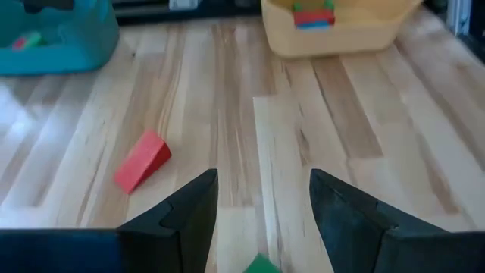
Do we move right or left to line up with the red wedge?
From the hand's current position, the red wedge is to the left.
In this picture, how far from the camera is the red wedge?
The red wedge appears at a camera distance of 25.3 cm.
